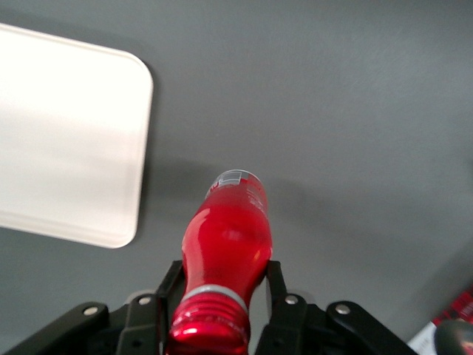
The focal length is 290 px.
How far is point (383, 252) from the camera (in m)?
0.424
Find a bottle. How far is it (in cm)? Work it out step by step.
Position in the image: (227, 244)
Opposite edges: (182, 259), (264, 271)
Size in the image = √((264 - 182)² + (271 - 259)²) = 83 px
Real size ≈ 4.1 cm
Depth = focal length × real size / size in the image = 290 × 4.1 / 83 = 14.3 cm
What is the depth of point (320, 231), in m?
0.415
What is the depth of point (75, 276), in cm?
44.3
